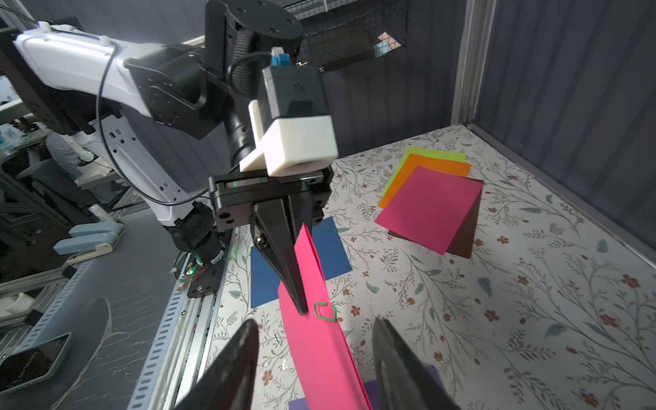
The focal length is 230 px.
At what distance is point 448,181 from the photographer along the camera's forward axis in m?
0.558

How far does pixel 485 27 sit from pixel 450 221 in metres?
0.465

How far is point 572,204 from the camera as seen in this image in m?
0.449

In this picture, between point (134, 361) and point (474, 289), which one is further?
point (134, 361)

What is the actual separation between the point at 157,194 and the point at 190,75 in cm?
28.1

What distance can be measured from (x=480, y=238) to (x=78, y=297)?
0.953 metres

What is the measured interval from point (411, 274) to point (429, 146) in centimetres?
39.6

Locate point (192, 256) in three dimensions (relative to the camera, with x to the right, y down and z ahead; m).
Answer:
(-0.352, 0.123, 0.581)

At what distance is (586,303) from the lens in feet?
1.117

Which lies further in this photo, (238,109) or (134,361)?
(134,361)

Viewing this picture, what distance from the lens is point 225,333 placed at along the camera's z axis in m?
0.423

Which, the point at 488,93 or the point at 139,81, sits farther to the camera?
the point at 488,93

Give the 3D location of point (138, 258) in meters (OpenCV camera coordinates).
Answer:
(-0.536, 0.141, 0.625)

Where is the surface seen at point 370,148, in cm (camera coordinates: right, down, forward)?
(14.4, -18.2, 80.0)

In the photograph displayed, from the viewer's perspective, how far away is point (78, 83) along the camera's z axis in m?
0.265

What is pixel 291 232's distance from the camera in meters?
0.170

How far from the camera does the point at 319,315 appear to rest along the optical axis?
14.6 centimetres

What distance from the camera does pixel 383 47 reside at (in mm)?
479

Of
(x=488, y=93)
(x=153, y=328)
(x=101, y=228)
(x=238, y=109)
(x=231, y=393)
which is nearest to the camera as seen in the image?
(x=231, y=393)

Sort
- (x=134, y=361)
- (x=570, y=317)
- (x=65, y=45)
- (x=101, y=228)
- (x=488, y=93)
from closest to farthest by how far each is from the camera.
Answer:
(x=65, y=45) < (x=570, y=317) < (x=134, y=361) < (x=488, y=93) < (x=101, y=228)

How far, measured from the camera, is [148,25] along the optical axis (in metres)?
0.520

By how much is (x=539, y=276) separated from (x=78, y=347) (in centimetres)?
88.1

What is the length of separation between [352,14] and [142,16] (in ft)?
1.604
